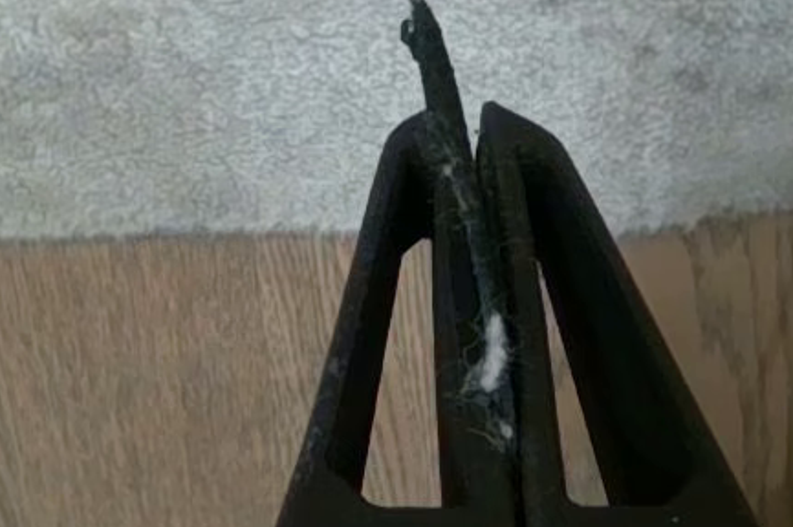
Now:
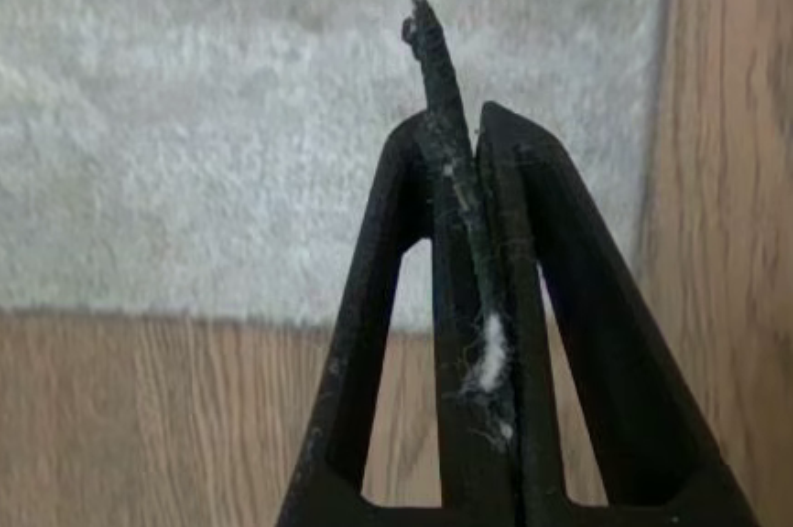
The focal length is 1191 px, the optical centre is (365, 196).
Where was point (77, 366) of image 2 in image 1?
[198, 291]
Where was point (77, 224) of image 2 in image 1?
[190, 141]
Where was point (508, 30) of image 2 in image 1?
out of view
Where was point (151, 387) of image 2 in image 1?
[278, 307]
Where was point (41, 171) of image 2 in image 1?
[145, 85]
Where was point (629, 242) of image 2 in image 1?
out of view
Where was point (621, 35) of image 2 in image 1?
out of view
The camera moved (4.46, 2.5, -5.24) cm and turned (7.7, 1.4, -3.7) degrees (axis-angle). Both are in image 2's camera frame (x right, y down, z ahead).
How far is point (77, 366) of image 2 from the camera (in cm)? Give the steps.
Same point in image 1: (198, 291)
Lens distortion: small
Corrected for the turn = (198, 291) rotated by (-7.7, -1.4, 3.7) degrees = (153, 443)
Parallax in y = 443 - 366 = 77 px
Pixels from centre = 443 - 196 = 247 px
Depth = (focal length * move down - pixels from centre * move ahead) / parallax = (1191 * 2.5 - 247 * (-5.24)) / 77 = (2977.5 - (-1294.28)) / 77 = 4271.78 / 77 = 55.5 cm
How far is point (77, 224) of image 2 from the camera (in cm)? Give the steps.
Same point in image 1: (190, 141)
Lens distortion: small
Corrected for the turn = (190, 141) rotated by (-7.7, -1.4, 3.7) degrees = (158, 289)
Parallax in x = 158 - 77 = 81 px
Pixels from centre = 158 - 365 = -207 px
Depth = (focal length * move right - pixels from centre * move ahead) / parallax = (1191 * 4.46 - (-207) * (-5.24)) / 81 = (5311.86 - 1084.68) / 81 = 4227.18 / 81 = 52.2 cm
